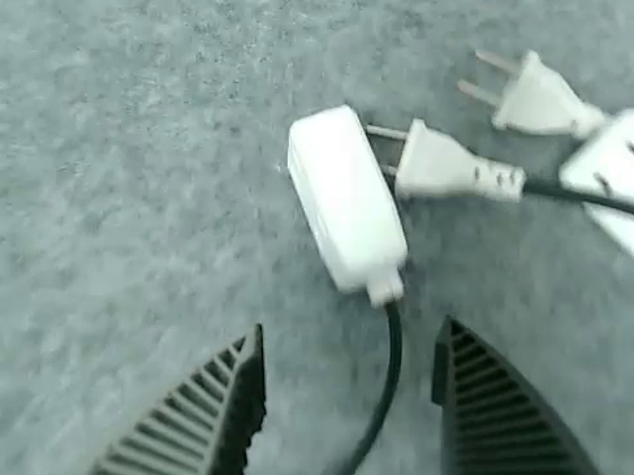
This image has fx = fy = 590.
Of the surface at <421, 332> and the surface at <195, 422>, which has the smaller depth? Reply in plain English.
The surface at <195, 422> is the nearer one.
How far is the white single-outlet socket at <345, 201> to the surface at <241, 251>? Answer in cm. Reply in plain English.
It comes to 3.2cm.
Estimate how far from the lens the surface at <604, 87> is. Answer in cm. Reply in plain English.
About 15.4cm from the camera.
